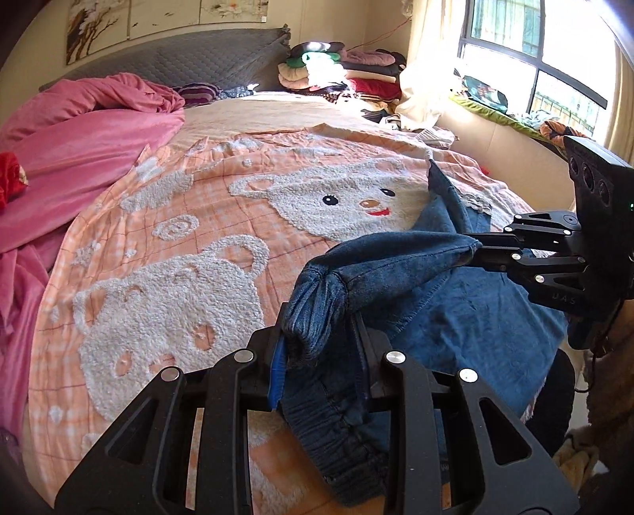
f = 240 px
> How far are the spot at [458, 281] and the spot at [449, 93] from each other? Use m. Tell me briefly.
Looks like 2.043 metres.
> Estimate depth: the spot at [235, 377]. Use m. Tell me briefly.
About 0.065 metres.
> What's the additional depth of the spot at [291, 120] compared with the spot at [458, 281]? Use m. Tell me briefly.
I'd say 0.567 metres.
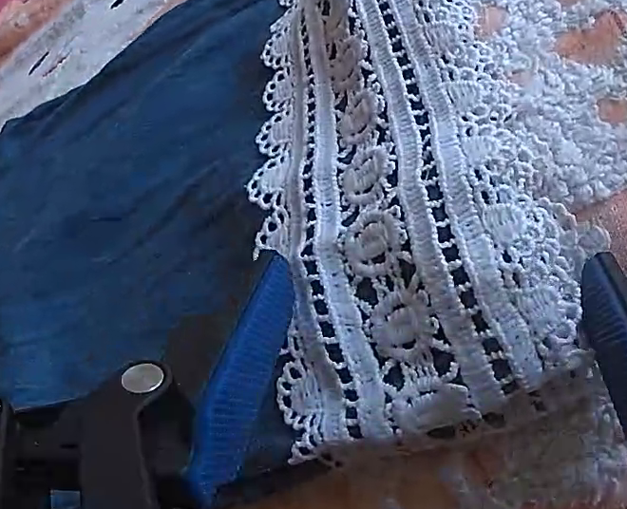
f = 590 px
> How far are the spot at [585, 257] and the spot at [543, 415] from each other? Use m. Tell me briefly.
Looks like 0.035 metres.
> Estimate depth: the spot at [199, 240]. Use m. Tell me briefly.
About 0.176 metres.
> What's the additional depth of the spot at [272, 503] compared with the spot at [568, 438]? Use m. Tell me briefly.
I'd say 0.036 metres.
